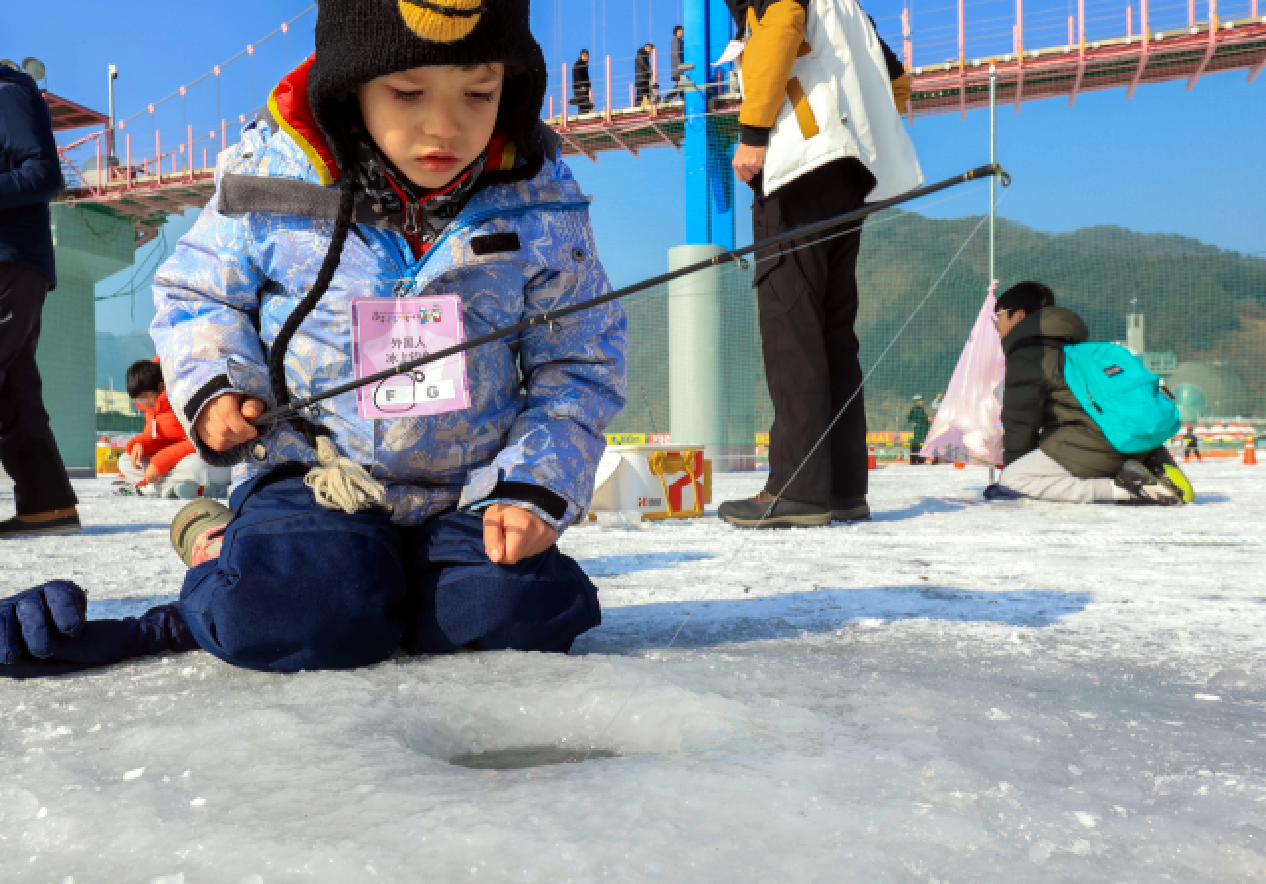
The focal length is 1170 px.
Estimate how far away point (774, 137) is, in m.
2.054
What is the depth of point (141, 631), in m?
1.120
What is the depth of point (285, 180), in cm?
113.8
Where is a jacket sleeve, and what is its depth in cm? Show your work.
Pixel: (558, 402)
Opposite edges: (535, 513), (586, 216)
Apparent size = √((586 - 535)² + (513 - 216)²) = 301 px
Physical size ≈ 31.1 cm
Depth = focal length · physical size / apparent size = 1170 · 31.1 / 301 = 120.9 cm
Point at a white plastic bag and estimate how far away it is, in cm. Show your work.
Pixel: (974, 398)
Opposite edges: (960, 459), (995, 279)
Apparent size = √((995 - 960)² + (459 - 279)²) = 183 px
Physical size ≈ 45.0 cm
Depth = focal length · physical size / apparent size = 1170 · 45.0 / 183 = 287.7 cm
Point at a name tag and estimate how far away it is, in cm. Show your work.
Pixel: (408, 345)
Opposite edges: (394, 299), (424, 416)
Apparent size = √((424 - 394)² + (416 - 299)²) = 121 px
Physical size ≈ 11.8 cm
Depth = focal length · physical size / apparent size = 1170 · 11.8 / 121 = 114.1 cm
